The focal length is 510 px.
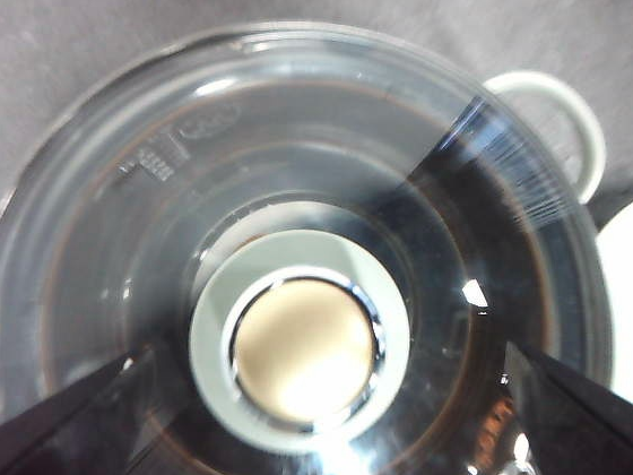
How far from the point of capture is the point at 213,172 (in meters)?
0.274

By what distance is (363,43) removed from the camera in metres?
0.205

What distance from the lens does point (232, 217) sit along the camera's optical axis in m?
0.295

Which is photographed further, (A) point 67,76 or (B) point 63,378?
(A) point 67,76

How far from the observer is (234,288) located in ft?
0.517

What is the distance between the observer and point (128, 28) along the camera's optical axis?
13.66 inches

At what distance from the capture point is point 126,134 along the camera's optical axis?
0.200 meters

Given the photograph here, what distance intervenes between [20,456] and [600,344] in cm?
20.0

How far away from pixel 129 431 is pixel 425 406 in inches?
8.17

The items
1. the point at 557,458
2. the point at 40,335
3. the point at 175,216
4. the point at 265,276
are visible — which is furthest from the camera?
the point at 175,216

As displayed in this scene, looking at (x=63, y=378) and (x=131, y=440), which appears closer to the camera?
(x=131, y=440)

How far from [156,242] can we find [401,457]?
17.3 centimetres

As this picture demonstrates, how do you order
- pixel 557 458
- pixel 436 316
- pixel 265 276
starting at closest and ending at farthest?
pixel 557 458 < pixel 265 276 < pixel 436 316

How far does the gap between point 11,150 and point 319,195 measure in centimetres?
20.2

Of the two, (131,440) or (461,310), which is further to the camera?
(461,310)

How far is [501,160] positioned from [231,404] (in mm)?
146

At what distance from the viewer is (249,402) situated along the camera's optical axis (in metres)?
0.141

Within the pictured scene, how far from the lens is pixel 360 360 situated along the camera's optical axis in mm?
142

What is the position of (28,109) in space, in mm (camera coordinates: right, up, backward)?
(-186, 83, -341)

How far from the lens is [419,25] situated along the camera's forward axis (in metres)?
0.356

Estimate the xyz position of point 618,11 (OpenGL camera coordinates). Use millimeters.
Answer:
(218, 163, -362)

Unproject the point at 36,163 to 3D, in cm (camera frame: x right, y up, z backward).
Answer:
(-10.3, 2.7, -19.4)
